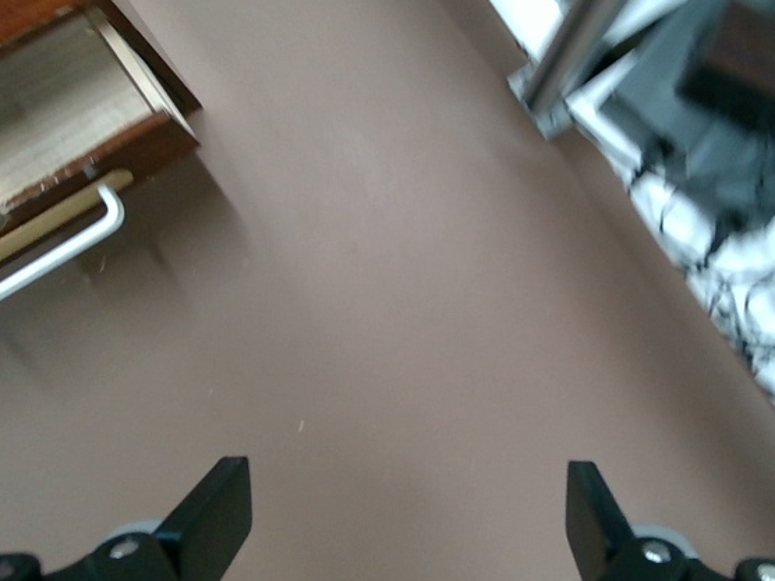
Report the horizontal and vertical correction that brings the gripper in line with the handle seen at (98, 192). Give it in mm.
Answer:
left by 269 millimetres; up by 97 millimetres
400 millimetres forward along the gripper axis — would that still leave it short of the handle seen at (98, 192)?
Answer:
no
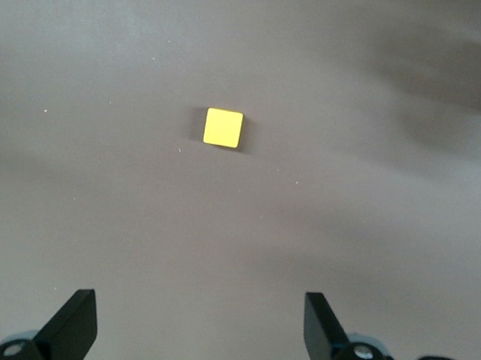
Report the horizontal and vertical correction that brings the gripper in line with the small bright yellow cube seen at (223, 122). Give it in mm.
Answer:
right by 9 millimetres; up by 90 millimetres
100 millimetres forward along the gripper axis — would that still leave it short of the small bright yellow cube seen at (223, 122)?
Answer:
yes
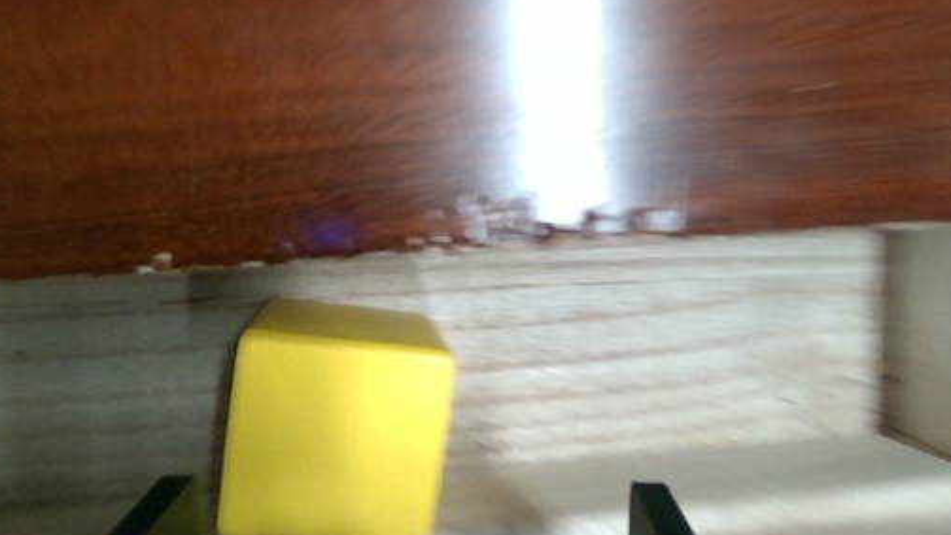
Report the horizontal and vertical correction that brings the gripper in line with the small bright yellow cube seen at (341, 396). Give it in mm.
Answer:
left by 22 millimetres; up by 16 millimetres
